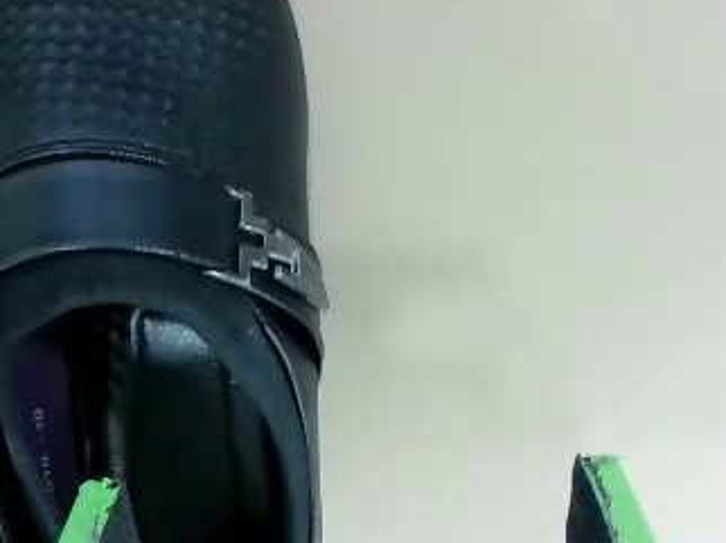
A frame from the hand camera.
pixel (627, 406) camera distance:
28.6 cm
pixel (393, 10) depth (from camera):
24.1 cm
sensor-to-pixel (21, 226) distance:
15.2 cm
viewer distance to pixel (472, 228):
26.1 cm
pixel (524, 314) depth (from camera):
27.0 cm
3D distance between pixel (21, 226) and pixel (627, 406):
22.0 cm
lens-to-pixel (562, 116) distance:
25.7 cm
